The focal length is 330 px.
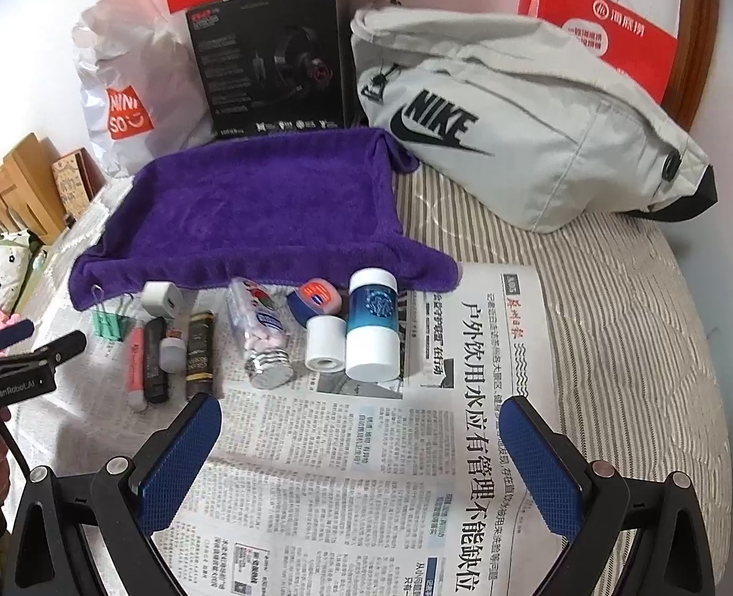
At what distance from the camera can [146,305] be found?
24.6 centimetres

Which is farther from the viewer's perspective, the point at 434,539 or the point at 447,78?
the point at 447,78

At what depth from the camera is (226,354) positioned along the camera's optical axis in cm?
24.1

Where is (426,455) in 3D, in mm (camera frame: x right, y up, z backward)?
(39, -100, -190)

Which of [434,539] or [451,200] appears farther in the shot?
[451,200]

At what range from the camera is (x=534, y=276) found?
0.26m

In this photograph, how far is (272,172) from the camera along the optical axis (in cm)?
37.2

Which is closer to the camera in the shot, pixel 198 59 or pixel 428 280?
pixel 428 280

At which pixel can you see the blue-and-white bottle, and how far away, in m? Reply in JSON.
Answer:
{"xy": [373, 331], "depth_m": 0.212}

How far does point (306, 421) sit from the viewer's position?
20.9 centimetres

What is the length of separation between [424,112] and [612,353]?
30.7 centimetres

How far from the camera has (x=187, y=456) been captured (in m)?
0.08

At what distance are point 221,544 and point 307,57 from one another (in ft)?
1.67

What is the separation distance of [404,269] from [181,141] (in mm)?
418

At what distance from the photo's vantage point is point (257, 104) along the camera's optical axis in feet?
1.31

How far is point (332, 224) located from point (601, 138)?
0.26 metres

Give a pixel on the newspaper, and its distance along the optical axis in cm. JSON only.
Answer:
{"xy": [354, 473], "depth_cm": 18.2}

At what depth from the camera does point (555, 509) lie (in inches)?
2.42

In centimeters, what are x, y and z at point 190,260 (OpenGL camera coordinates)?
(-15.1, 3.3, -25.3)
